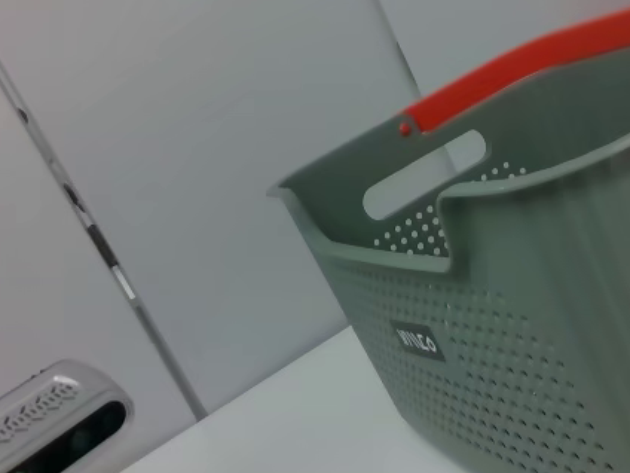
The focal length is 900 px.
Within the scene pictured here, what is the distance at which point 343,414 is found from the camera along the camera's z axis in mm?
727

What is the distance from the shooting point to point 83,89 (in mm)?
835

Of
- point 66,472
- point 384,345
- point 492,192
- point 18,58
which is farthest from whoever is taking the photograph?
point 18,58

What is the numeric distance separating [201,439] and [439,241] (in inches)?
12.32

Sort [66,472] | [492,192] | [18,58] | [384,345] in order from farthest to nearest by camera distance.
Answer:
[18,58]
[384,345]
[66,472]
[492,192]

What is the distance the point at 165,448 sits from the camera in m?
0.866

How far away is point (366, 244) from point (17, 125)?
0.361 meters

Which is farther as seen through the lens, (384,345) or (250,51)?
(250,51)

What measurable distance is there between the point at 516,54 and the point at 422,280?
1.028ft

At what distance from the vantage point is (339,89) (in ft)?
2.972

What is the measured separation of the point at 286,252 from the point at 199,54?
21.0 cm

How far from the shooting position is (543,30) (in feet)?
2.370

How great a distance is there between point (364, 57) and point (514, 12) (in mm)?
204

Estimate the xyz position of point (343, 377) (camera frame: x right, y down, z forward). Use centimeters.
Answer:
(2.6, 12.5, 79.8)

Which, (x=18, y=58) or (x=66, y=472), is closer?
(x=66, y=472)

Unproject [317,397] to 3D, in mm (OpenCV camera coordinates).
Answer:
(2, 141, 786)

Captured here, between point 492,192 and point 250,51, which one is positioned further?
point 250,51

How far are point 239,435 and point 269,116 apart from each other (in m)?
0.307

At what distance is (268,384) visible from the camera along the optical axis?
881mm

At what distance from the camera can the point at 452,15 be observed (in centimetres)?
82.0

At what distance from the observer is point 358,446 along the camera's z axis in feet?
2.163

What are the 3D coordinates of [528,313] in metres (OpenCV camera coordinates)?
(0.087, 0.031, 0.365)

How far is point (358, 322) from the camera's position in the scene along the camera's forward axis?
573mm
